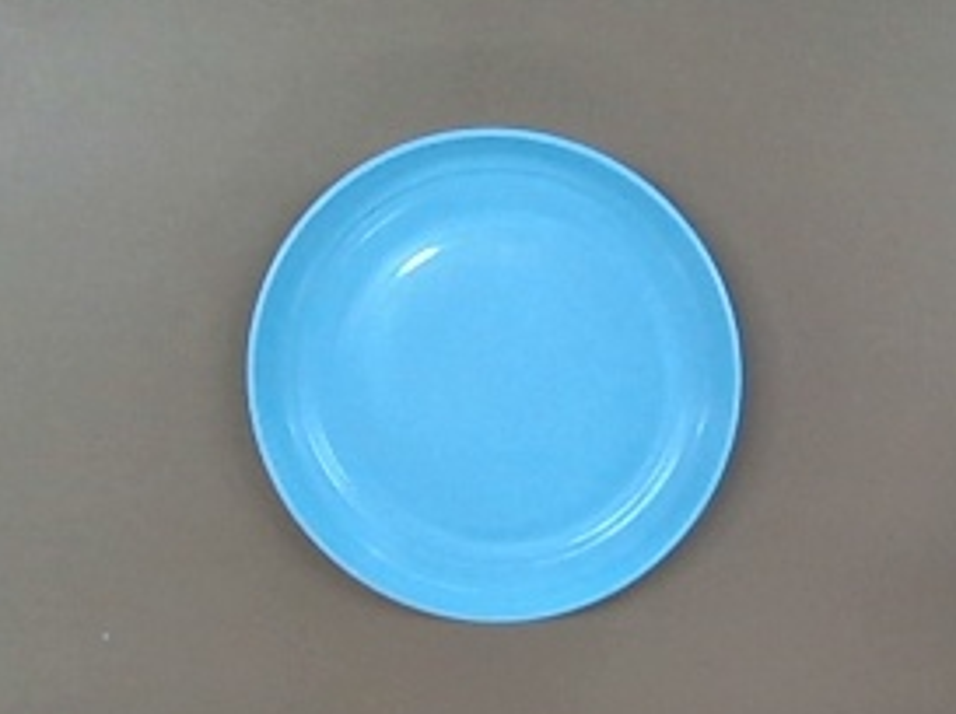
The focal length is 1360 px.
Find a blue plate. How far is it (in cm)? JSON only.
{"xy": [495, 341], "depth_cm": 56.4}
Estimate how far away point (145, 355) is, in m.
0.569
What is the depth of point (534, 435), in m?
0.571
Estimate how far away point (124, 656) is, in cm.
59.7
